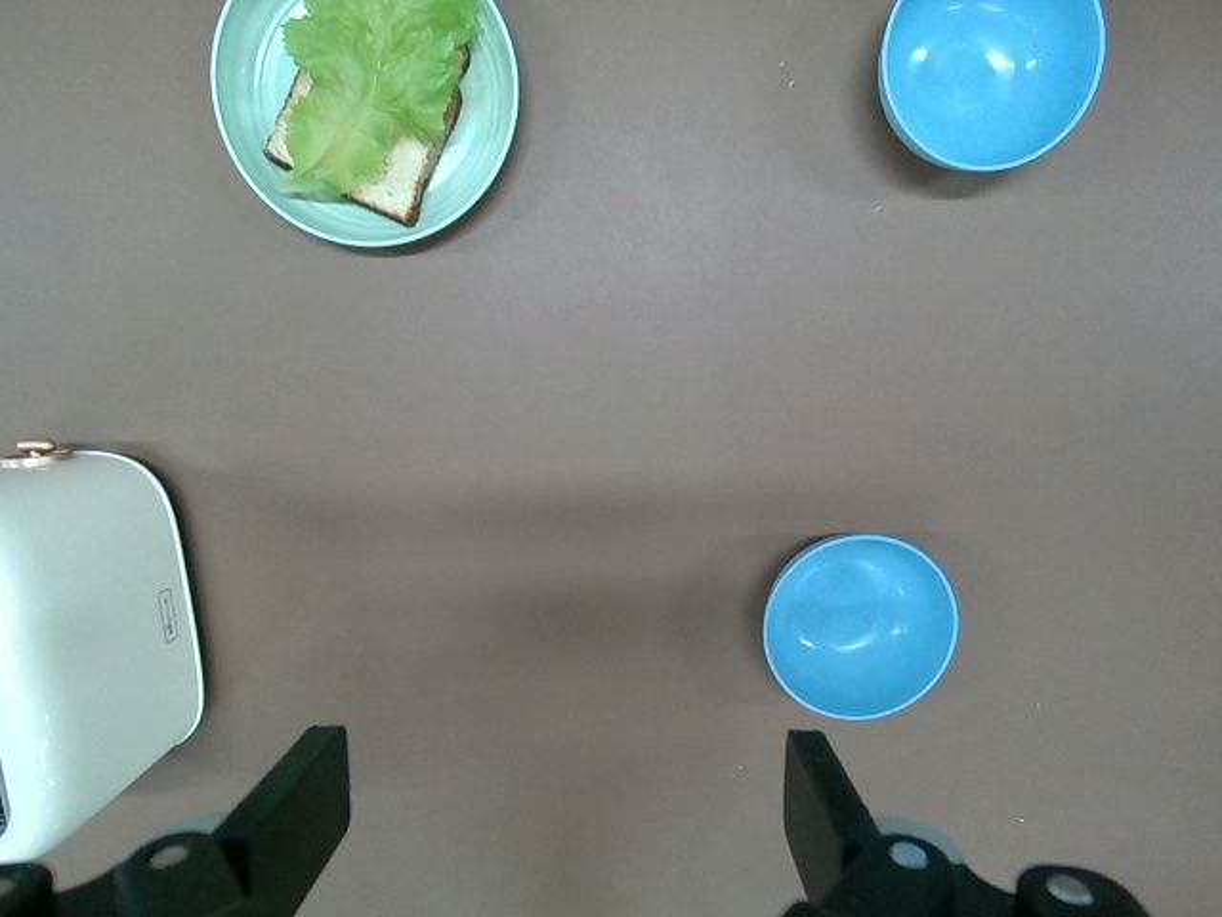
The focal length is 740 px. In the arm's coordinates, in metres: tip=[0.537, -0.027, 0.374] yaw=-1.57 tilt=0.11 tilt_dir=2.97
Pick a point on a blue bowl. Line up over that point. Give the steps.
Blue bowl: pixel (863, 612)
Going straight down, the gripper lands at: (612, 450)
Offset right in the image ≈ 0.185 m
Offset up in the image ≈ -0.125 m
Image right, in the arm's axes = (cos(yaw), sin(yaw)) = (cos(-1.57), sin(-1.57)) = (0.001, -1.000)
Image up, in the arm's axes = (-sin(yaw), cos(yaw)) = (1.000, 0.001)
Move = offset right × image right + offset up × image up = 0.185 × (0.001, -1.000) + (-0.125) × (1.000, 0.001) = (-0.125, -0.185) m
Target = tip + move = (0.537, -0.027) + (-0.125, -0.185) = (0.412, -0.212) m
Distance to move = √((-0.125)² + (-0.185)²) = 0.223 m
Lined up to begin with (within 0.02 m)? 0.223 ≥ 0.02, so no
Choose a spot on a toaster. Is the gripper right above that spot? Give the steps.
Toaster: pixel (100, 640)
Going straight down, the gripper lands at: (612, 450)
Offset right in the image ≈ -0.313 m
Offset up in the image ≈ -0.094 m
Image right, in the arm's axes = (cos(yaw), sin(yaw)) = (cos(-1.57), sin(-1.57)) = (0.001, -1.000)
Image up, in the arm's axes = (-sin(yaw), cos(yaw)) = (1.000, 0.001)
Move = offset right × image right + offset up × image up = -0.313 × (0.001, -1.000) + (-0.094) × (1.000, 0.001) = (-0.094, 0.313) m
Target = tip + move = (0.537, -0.027) + (-0.094, 0.313) = (0.443, 0.286) m
Distance to move = √((-0.094)² + 0.313²) = 0.327 m
Lined up (within 0.02 m)? 0.327 ≥ 0.02, so no
